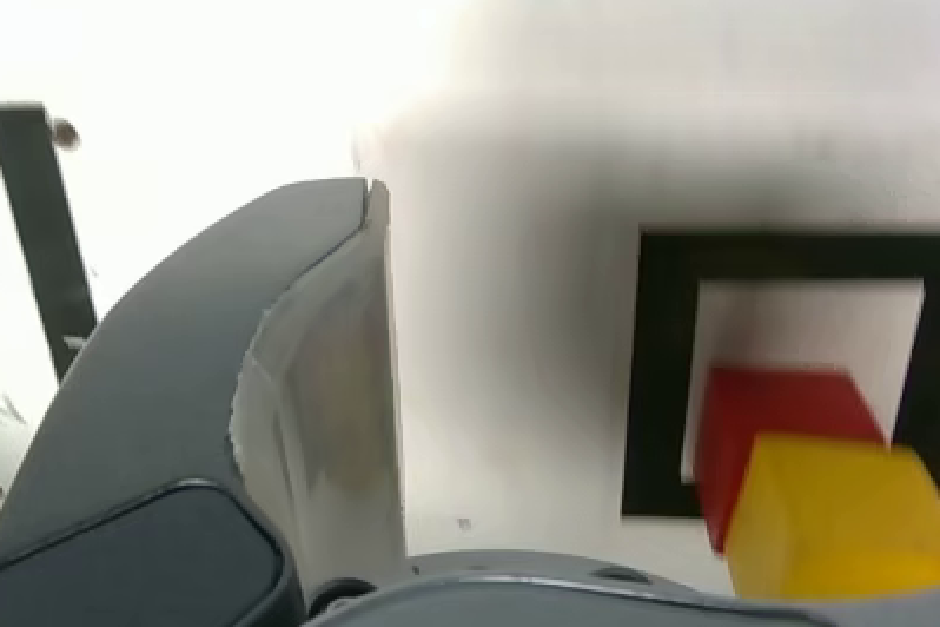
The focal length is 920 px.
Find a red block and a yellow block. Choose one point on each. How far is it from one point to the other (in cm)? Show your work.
Red block: at (747, 401), depth: about 26.1 cm
Yellow block: at (837, 519), depth: about 21.4 cm
Difference in the image plane: about 2.1 cm
Depth difference = 26.1 - 21.4 = 4.7 cm
Distance = sqrt(difference in the image plane^2 + depth difference^2) = sqrt(2.1^2 + 4.7^2) = 5.1 cm
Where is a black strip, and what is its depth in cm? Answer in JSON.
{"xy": [20, 126], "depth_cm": 27.4}
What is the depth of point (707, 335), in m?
0.274
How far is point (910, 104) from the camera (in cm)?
23.6
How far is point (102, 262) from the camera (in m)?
0.291
